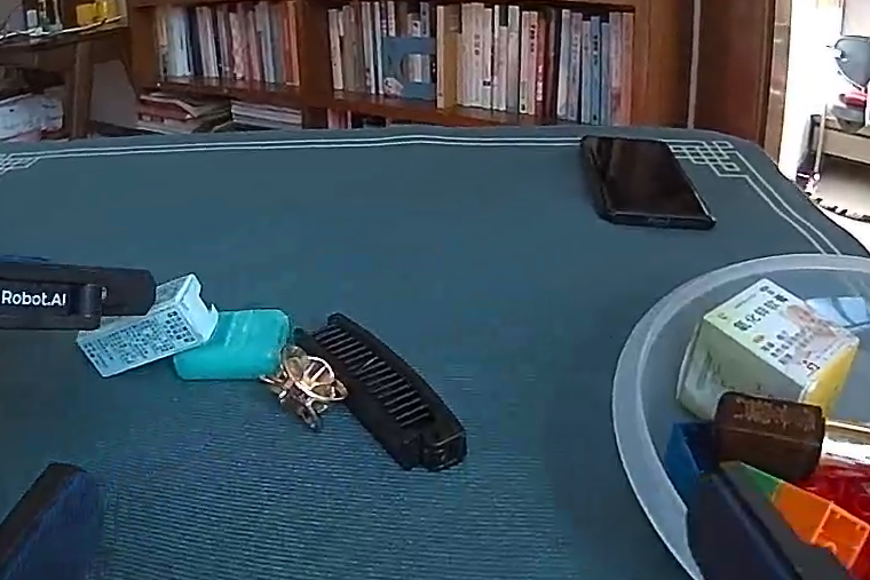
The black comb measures 3.0 cm across.
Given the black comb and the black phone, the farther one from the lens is the black phone.
